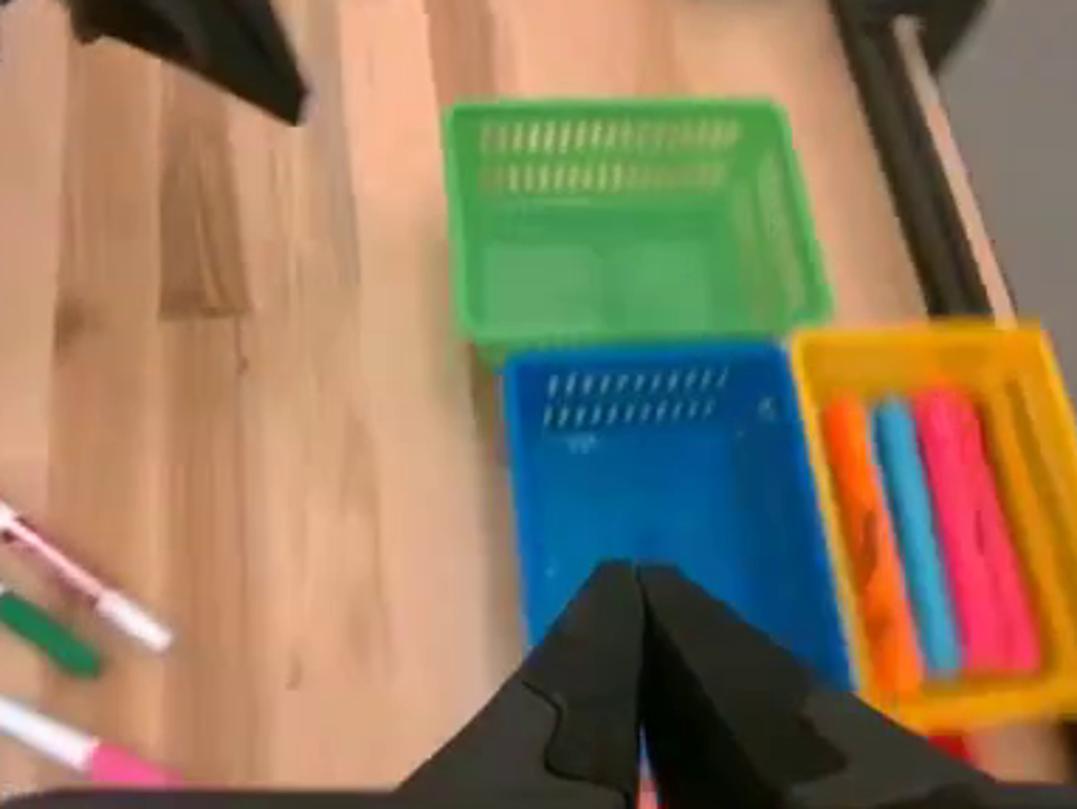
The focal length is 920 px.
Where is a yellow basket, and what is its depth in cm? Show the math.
Pixel: (985, 359)
Endpoints: (932, 325), (1012, 720)
Size in pixels = sqrt((1012 - 932)**2 + (720 - 325)**2) = 403 px
Real size ~ 15.5 cm
Depth = focal length * real size / size in pixels = 920 * 15.5 / 403 = 35.4 cm
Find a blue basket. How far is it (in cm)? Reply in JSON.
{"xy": [652, 429], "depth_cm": 40.2}
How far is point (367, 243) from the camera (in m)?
0.422
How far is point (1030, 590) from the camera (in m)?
0.379
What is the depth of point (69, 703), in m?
0.339
